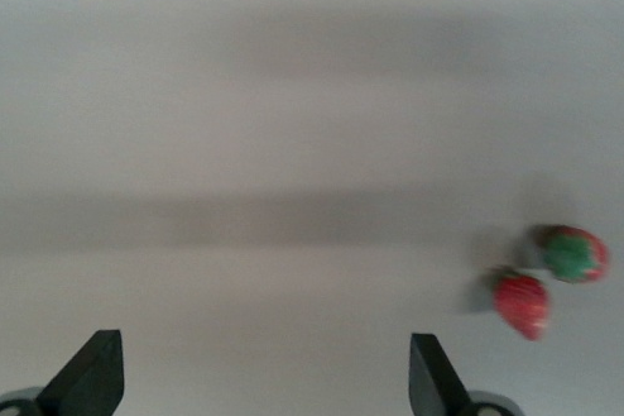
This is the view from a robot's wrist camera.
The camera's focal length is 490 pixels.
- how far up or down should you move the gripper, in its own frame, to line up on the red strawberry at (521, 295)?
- 0.027 m down
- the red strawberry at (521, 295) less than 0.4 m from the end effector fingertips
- Yep
